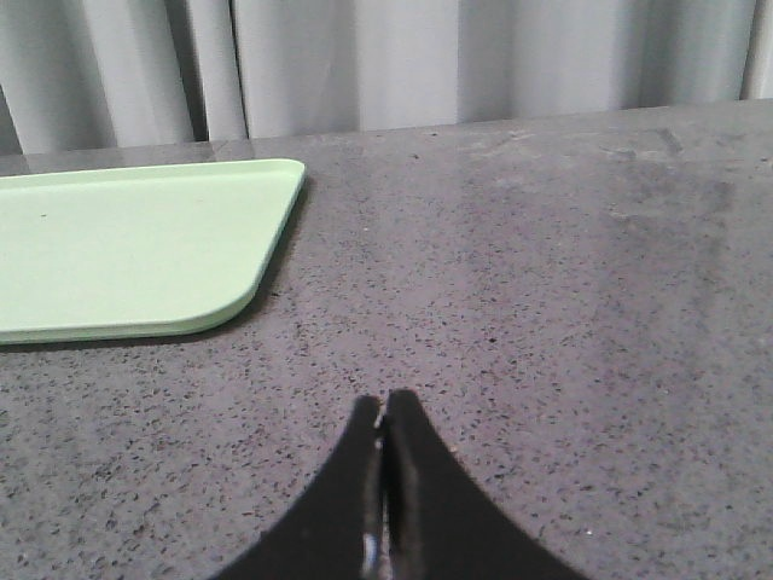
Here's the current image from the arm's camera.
- the light green tray at (135, 250) depth along approach from the gripper tips: 276 mm.
- the light green tray at (135, 250) lateral displacement relative to the gripper: 168 mm to the left.
